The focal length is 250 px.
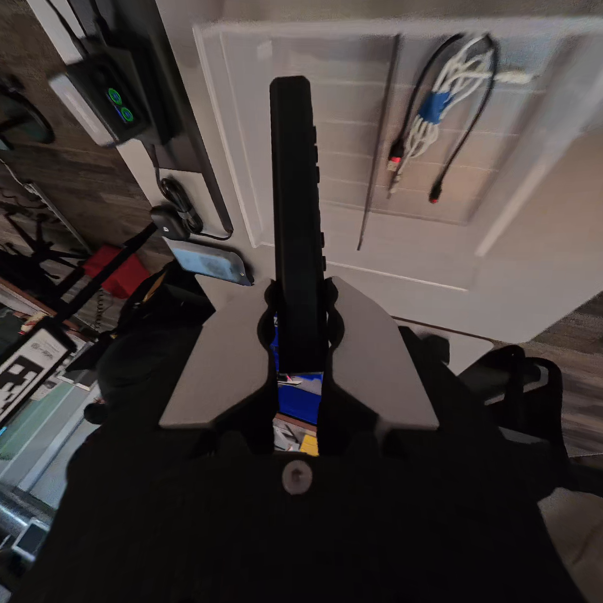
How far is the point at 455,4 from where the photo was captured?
200 mm

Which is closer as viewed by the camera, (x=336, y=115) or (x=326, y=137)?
(x=336, y=115)

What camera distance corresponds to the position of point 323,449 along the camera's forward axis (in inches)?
11.26

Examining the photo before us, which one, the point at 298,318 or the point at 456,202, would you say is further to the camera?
the point at 456,202

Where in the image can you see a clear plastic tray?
[424,267]

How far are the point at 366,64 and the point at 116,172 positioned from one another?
1711 mm

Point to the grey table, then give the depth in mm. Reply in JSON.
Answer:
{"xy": [538, 228], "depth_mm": 312}

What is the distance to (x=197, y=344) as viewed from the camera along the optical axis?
8.6 cm

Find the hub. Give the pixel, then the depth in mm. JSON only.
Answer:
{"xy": [295, 202], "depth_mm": 130}

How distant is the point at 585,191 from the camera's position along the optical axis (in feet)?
0.877

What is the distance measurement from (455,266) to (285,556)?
0.343m

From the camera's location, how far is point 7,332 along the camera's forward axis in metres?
3.138

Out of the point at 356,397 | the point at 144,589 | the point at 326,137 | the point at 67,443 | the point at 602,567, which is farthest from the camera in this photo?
the point at 67,443

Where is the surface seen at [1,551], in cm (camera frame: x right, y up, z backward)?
(-393.7, -327.5, -331.6)

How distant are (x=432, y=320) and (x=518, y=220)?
24.9 centimetres

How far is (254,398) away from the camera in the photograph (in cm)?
6.8

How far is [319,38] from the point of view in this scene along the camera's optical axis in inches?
9.45

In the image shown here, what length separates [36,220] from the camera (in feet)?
6.756

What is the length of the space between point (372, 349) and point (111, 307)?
3.700 metres

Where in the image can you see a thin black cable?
(468,133)

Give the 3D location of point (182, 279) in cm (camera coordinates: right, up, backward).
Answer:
(-47.7, 8.8, -101.6)
